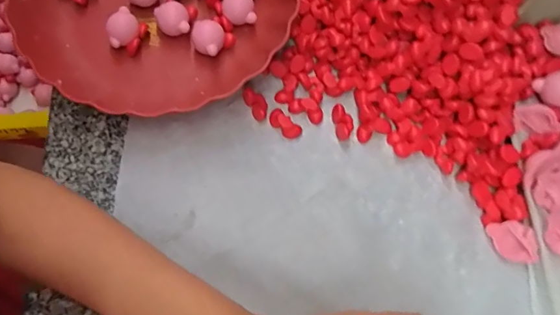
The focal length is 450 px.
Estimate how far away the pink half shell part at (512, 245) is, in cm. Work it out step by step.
Endpoints: (488, 238), (536, 239)
True size ~ 3.7 cm
Apparent size = sqrt((536 - 488)**2 + (239 - 238)**2) = 48 px
Depth = focal length * true size / apparent size = 450 * 3.7 / 48 = 34.7 cm
